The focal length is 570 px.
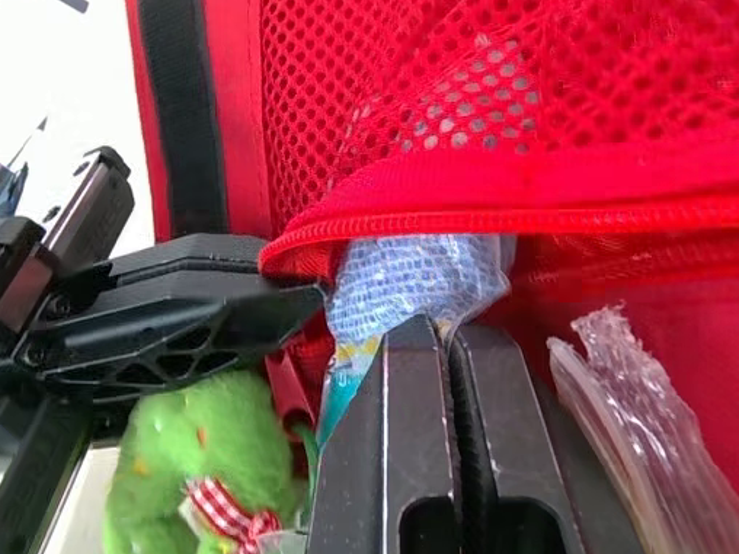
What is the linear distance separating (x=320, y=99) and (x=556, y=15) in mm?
63

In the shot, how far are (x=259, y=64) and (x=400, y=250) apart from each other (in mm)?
85

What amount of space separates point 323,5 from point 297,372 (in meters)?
0.091

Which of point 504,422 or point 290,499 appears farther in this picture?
point 290,499

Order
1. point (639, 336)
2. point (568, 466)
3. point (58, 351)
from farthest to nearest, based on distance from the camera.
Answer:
1. point (58, 351)
2. point (639, 336)
3. point (568, 466)

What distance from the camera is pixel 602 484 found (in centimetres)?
5.9

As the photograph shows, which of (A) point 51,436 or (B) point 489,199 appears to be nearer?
(B) point 489,199

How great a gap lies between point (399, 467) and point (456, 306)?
37mm

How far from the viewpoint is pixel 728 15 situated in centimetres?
8.2

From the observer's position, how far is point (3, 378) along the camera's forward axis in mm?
133

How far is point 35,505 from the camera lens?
0.132 meters

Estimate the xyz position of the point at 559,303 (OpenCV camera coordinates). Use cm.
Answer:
(3.3, 0.5, 9.9)

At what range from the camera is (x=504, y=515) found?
0.190ft

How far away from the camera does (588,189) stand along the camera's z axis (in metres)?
0.078

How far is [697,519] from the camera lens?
0.231 feet

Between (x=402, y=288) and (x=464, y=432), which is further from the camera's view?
(x=402, y=288)

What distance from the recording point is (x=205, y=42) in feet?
0.532

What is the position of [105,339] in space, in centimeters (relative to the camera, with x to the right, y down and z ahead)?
(-5.9, 1.4, 12.7)

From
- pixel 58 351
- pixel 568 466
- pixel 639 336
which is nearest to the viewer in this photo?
pixel 568 466

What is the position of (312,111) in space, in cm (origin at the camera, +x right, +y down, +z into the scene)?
(-1.5, -4.2, 14.7)

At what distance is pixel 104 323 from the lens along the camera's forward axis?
127 mm

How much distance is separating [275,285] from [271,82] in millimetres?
65

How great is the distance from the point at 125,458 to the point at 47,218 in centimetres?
7.3
